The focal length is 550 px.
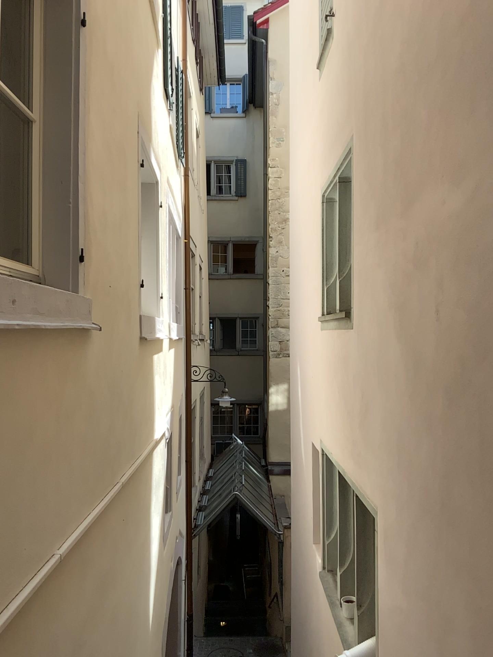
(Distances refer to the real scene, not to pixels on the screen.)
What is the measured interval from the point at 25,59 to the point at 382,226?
6.79 feet

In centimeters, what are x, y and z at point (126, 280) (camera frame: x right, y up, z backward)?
(-74, 29, -334)

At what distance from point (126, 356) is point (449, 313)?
77.8 inches

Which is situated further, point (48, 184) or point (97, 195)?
point (97, 195)

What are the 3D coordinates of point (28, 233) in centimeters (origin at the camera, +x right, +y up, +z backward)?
(-102, 43, -255)

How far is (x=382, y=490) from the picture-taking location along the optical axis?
129 inches

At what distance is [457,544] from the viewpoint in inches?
85.0

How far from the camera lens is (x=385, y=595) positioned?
3.27m

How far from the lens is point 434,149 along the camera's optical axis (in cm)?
241

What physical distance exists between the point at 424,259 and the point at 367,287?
1.13 m

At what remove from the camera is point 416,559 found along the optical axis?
264 centimetres

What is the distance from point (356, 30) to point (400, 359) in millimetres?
2424

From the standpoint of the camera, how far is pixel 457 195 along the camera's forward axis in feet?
7.09

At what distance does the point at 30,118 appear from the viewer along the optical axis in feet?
8.23

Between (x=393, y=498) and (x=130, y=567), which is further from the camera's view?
(x=130, y=567)

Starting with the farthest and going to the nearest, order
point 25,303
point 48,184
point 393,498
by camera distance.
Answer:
point 393,498 > point 48,184 > point 25,303

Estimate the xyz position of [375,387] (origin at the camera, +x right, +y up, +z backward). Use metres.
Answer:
(0.81, -0.39, -3.48)

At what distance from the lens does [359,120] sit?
380 centimetres

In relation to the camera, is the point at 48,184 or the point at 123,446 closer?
the point at 48,184

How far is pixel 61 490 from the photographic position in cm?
228

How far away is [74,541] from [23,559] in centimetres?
53

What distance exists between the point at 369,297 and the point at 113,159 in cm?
182

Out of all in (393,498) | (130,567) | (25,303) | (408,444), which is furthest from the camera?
(130,567)
